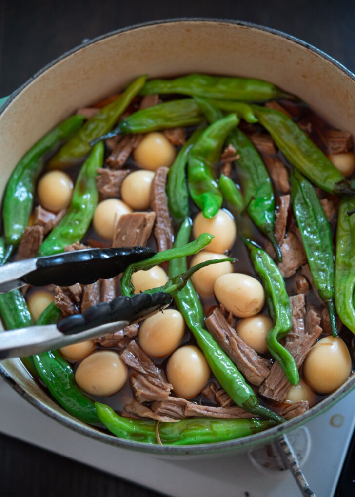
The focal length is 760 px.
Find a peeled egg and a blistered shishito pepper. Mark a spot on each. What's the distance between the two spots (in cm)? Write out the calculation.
Peeled egg: pixel (327, 365), depth ≈ 36.2 cm
Blistered shishito pepper: pixel (314, 239), depth ≈ 39.2 cm
Difference across the image ≈ 6.0 cm
Depth difference = 39.2 - 36.2 = 3.0 cm
Straight-line distance = √(difference across the image² + depth difference²) = √(6.0² + 3.0²) = 6.7 cm
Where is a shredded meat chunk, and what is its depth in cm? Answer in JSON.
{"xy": [197, 410], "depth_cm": 36.1}
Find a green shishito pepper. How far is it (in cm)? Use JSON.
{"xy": [207, 341], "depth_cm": 37.3}
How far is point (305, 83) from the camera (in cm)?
41.0
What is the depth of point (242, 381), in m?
0.363
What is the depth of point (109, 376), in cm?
36.9
